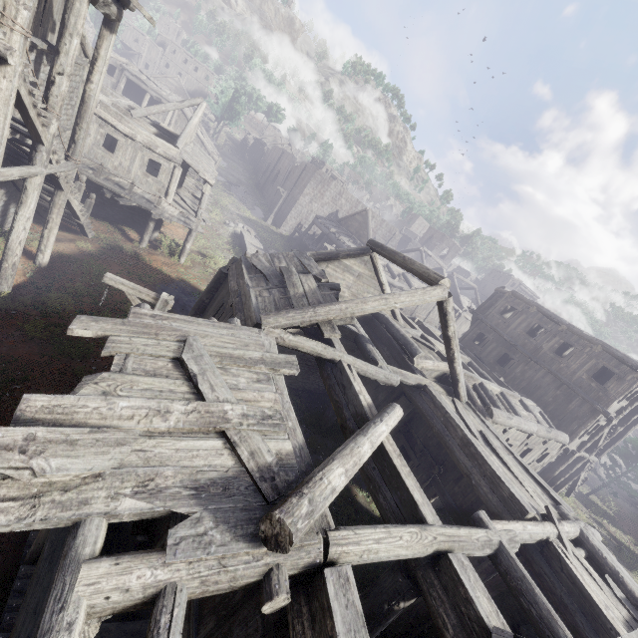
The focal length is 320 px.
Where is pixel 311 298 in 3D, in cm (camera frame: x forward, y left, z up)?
(888, 21, 57)

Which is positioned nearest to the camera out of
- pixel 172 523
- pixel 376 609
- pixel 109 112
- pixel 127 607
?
pixel 127 607

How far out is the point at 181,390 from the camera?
16.0ft

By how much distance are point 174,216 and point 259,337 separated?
621 inches

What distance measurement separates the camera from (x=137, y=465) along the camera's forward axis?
12.1 ft

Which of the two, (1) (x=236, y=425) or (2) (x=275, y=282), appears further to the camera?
(2) (x=275, y=282)

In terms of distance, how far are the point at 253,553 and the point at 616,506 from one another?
43530mm

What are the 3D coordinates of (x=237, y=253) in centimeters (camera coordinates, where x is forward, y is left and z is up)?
(2708, 690, 554)

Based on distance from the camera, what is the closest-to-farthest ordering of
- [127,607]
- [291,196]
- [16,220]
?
1. [127,607]
2. [16,220]
3. [291,196]

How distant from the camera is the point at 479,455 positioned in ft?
28.6

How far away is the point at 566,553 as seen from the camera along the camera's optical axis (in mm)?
6941

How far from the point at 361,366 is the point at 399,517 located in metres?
4.09

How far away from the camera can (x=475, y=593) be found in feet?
14.9

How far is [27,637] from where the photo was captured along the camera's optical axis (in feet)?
13.2

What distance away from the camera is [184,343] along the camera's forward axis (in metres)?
5.76

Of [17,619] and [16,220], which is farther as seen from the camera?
[16,220]

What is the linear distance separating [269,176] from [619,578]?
2365 inches

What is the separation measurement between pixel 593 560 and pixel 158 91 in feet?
141

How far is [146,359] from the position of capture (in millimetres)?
5164

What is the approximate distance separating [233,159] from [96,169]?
53755mm

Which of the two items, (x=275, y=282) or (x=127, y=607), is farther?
(x=275, y=282)

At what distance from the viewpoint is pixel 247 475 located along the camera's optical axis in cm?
414

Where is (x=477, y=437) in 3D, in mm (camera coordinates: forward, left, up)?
(9727, -4818, -3602)
